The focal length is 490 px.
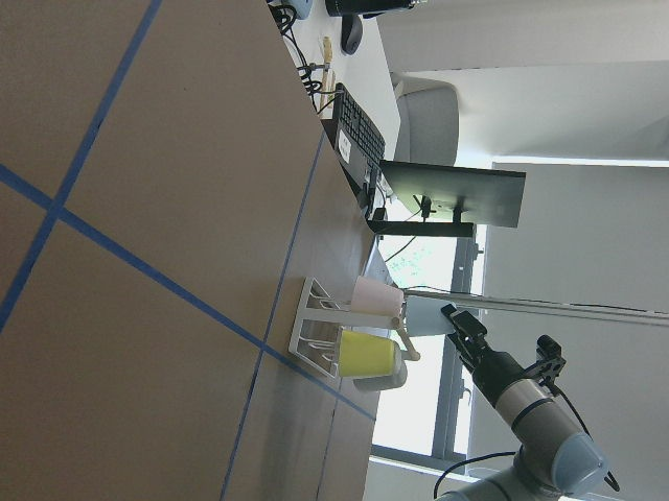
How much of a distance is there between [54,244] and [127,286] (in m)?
0.09

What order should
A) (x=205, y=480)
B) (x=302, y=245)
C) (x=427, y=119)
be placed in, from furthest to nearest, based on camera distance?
(x=427, y=119), (x=302, y=245), (x=205, y=480)

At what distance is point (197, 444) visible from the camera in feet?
1.86

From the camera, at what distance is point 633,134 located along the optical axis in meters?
2.48

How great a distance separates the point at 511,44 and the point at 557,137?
626mm

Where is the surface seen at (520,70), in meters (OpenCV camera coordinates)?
(0.849, -0.841, 2.229)

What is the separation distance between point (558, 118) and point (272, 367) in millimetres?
2301

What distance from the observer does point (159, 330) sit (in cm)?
49.2

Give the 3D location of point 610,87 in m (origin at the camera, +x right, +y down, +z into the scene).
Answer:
(1.264, -0.763, 2.219)

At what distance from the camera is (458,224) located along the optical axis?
50.44 inches

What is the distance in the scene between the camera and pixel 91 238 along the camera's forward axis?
404mm

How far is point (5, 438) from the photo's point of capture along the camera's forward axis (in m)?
0.34

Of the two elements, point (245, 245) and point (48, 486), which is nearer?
point (48, 486)

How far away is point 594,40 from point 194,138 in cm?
222.7

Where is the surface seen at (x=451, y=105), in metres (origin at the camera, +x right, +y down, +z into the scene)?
(0.577, -0.734, 2.419)

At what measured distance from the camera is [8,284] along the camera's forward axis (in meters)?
0.34

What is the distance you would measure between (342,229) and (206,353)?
0.49 metres

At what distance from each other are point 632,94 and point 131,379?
2.52m

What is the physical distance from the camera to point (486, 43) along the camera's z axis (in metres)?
2.29

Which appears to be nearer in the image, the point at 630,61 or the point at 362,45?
the point at 362,45

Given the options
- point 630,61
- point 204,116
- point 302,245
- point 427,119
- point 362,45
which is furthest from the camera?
point 427,119

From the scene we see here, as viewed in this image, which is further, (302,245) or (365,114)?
(365,114)

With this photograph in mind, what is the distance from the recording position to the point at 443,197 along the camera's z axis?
1229 mm
